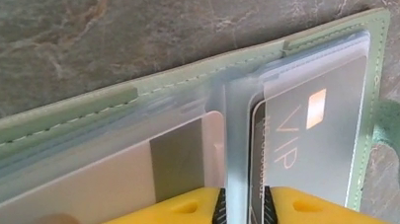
Query: Along the approach axis, how far is the grey VIP credit card located at (318, 130) ahead of the jaws, in meters? No need to be exact. Number only.
Result: 0.03
Query: What translation, sideways and vertical only, points the jaws at the grey VIP credit card located at (318, 130), in meters? No need to be exact. Number only. Count right and down as positive.
Result: [0.02, 0.00]
